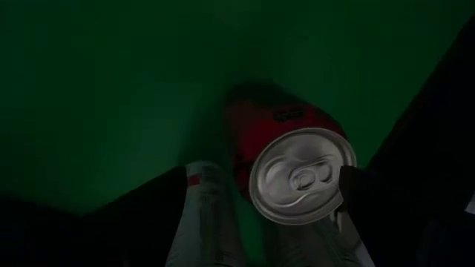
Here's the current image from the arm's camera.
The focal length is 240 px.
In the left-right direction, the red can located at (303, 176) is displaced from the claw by two centimetres to the right.
